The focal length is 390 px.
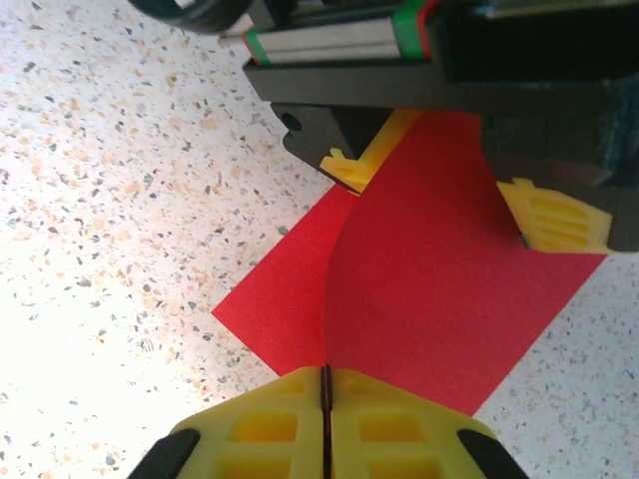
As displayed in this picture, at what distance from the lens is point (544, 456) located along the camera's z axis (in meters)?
0.16

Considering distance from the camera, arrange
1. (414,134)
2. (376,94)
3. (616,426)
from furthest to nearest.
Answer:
(616,426)
(414,134)
(376,94)

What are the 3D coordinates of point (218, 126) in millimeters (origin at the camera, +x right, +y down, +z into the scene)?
(-38, -43, 143)

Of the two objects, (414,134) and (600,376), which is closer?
(414,134)

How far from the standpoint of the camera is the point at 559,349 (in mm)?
160

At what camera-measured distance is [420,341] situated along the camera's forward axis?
0.14 metres

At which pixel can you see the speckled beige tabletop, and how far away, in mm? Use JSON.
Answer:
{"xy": [120, 200], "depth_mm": 136}

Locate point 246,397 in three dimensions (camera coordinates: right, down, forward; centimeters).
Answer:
(-1.4, 2.9, 7.4)

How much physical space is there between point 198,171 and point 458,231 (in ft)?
0.31

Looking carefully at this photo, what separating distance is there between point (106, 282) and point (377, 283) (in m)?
0.09

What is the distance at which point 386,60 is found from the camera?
0.06 m

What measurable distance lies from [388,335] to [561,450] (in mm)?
95

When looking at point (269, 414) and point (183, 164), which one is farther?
point (183, 164)

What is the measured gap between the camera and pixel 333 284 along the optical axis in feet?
0.43

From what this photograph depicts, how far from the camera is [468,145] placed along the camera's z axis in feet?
0.40

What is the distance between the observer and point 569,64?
4.7cm

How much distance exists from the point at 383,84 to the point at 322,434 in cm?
5.7

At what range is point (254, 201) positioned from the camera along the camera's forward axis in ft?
0.47
